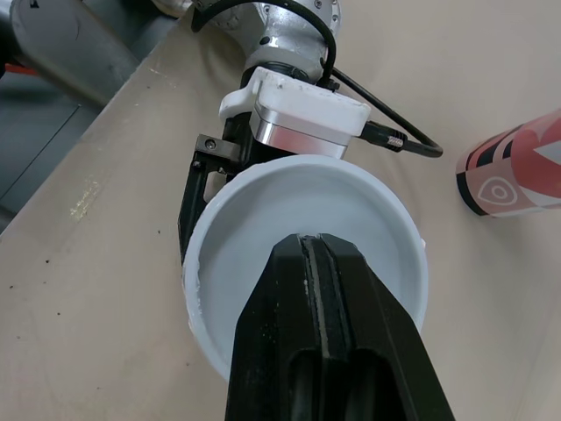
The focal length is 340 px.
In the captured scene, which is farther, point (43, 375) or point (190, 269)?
point (43, 375)

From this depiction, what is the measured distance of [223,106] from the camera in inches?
7.78

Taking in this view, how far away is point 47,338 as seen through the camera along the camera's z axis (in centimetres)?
19.0

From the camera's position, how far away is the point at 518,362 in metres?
0.274

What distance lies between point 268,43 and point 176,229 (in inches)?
5.01

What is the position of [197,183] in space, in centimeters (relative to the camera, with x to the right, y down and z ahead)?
(-4.9, -1.5, 19.7)

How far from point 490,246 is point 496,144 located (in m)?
0.085

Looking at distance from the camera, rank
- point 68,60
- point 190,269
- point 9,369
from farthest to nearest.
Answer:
point 68,60, point 9,369, point 190,269

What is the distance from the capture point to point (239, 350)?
60 mm

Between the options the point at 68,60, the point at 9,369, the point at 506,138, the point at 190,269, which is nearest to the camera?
the point at 190,269

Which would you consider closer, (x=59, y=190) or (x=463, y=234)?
(x=59, y=190)

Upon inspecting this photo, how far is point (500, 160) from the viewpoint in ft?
0.812

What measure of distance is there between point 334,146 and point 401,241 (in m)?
0.056

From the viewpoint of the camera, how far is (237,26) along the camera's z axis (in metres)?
0.230

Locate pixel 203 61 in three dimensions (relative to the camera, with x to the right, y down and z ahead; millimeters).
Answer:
(-56, -105, 240)

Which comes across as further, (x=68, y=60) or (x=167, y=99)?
(x=68, y=60)

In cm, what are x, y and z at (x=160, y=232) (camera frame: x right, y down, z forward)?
(-7.7, 1.4, 21.4)

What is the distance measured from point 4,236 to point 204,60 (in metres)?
0.167

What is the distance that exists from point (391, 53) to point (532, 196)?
0.504ft

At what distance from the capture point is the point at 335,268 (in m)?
0.071

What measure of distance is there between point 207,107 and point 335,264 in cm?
19.4

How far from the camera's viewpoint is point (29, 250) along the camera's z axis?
0.194m

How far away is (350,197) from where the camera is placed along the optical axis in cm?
10.1
